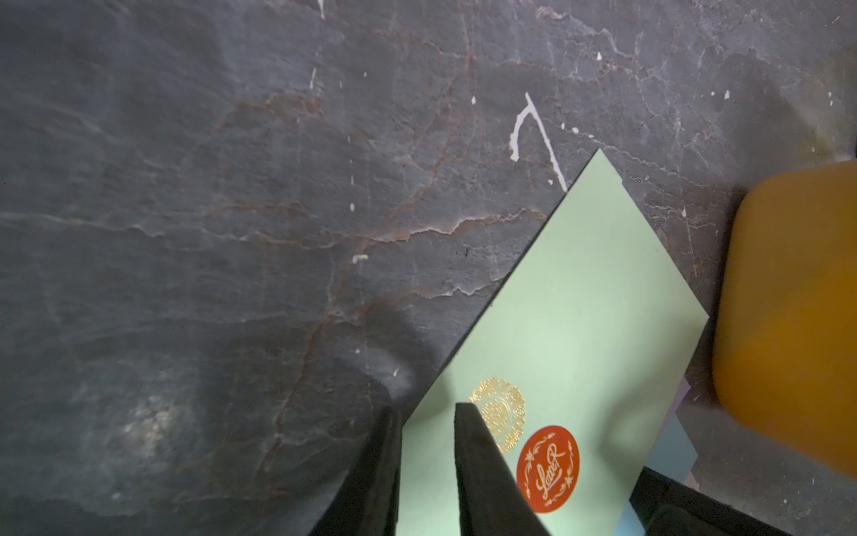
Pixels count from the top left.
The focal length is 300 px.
Q1. the depth at the pale green envelope? Answer in mm. Return JSON.
A1. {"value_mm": 130}

Q2. How far apart sideways are the gripper tips and the pale green envelope, and in what direction? Answer in mm. Return JSON. Positive means right.
A2. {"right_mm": 70}

Q3. In which direction and by how much should the end effector translate sideways to align with the red seal? Answer in mm. Return JSON. Positive means right.
A3. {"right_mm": 49}

